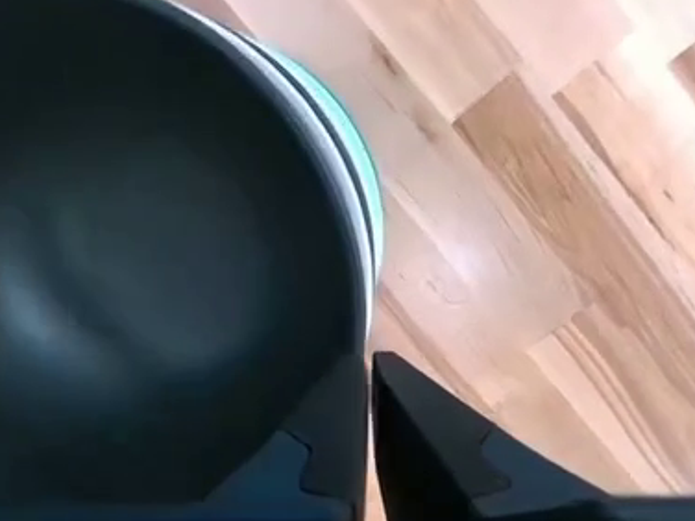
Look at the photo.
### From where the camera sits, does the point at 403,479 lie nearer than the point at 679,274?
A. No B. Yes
B.

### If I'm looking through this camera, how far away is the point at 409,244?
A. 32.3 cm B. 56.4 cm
A.

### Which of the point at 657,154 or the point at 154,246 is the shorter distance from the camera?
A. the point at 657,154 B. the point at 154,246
B.

